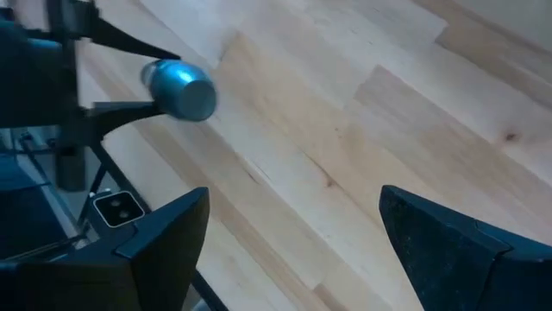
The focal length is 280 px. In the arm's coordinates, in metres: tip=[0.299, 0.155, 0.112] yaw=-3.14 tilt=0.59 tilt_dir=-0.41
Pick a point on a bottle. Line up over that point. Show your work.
Bottle: at (179, 88)
Where the gripper would land: (373, 160)
Gap right in the image ~ -0.119 m
Gap up in the image ~ 0.052 m
Image right, in the arm's axes = (cos(yaw), sin(yaw)) = (cos(-3.14), sin(-3.14)) = (-1.000, -0.002)
Image up, in the arm's axes = (-sin(yaw), cos(yaw)) = (0.002, -1.000)
Move = gap right * image right + gap up * image up = -0.119 * (-1.000, -0.002) + 0.052 * (0.002, -1.000) = (0.119, -0.052) m
New position = tip + move = (0.299, 0.155) + (0.119, -0.052) = (0.418, 0.103) m
Length of the move = sqrt(0.119**2 + (-0.052)**2) = 0.130 m
Lined up already (within 0.02 m)? 0.130 >= 0.02, so no
